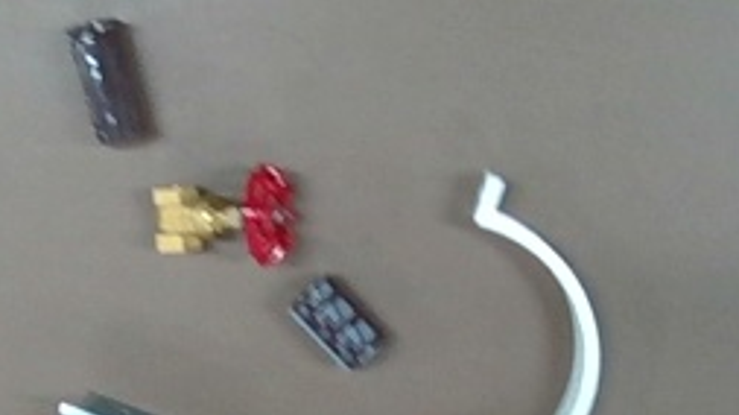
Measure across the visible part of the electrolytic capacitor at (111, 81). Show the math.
True span ≈ 6.4 cm
Endpoints: (95, 22), (129, 143)
Span in pixels = √((129 − 95)² + (143 − 22)²) = 126 px
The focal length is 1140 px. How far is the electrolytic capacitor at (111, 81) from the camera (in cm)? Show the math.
Depth = focal length × true span ÷ span in pixels = 1140 × 6.4 ÷ 126 = 57.9 cm
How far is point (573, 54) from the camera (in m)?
0.582
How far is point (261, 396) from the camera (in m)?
0.635
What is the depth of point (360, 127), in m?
0.601
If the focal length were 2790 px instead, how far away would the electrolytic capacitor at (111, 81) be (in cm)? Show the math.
Depth = focal length × true span ÷ span in pixels = 2790 × 6.4 ÷ 126 = 141.7 cm
